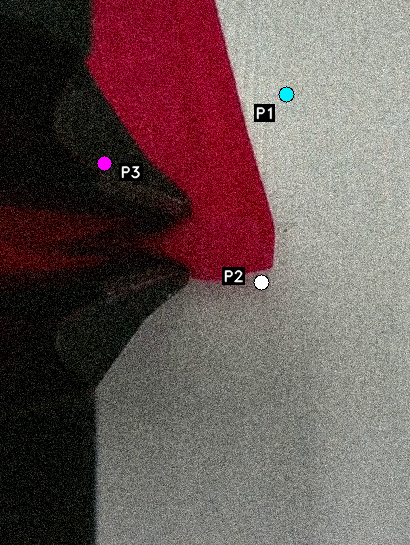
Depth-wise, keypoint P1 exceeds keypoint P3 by 2.6 inches.
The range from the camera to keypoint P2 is 6.0 inches.
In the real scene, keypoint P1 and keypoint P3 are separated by 3.3 inches, point to point.
